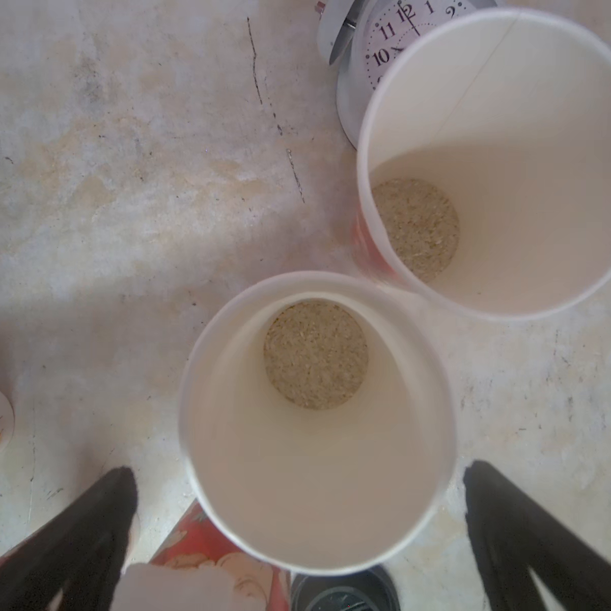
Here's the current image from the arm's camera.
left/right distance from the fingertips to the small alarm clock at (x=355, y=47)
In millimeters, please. right: 36mm
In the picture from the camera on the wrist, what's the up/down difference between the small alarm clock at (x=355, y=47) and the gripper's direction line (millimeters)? up: 127mm
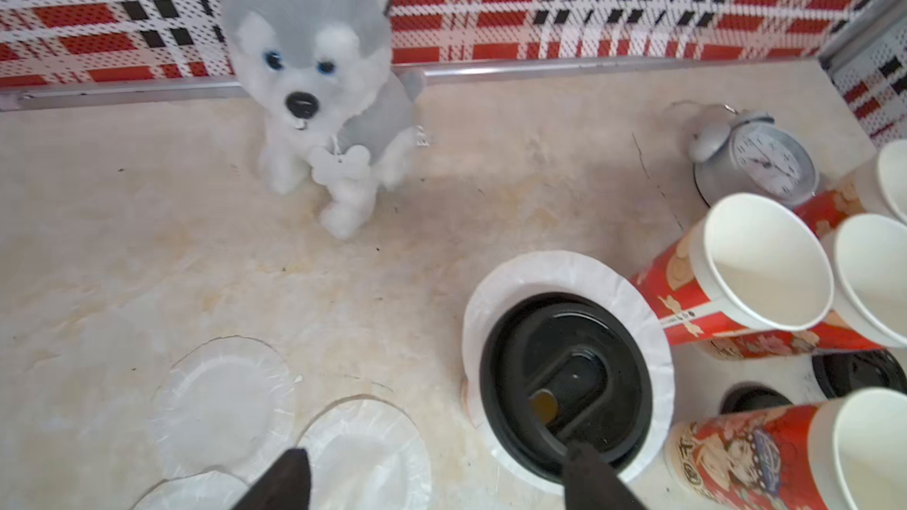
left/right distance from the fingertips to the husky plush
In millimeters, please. left: 87mm
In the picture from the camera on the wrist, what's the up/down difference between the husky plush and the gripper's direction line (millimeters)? up: 67mm
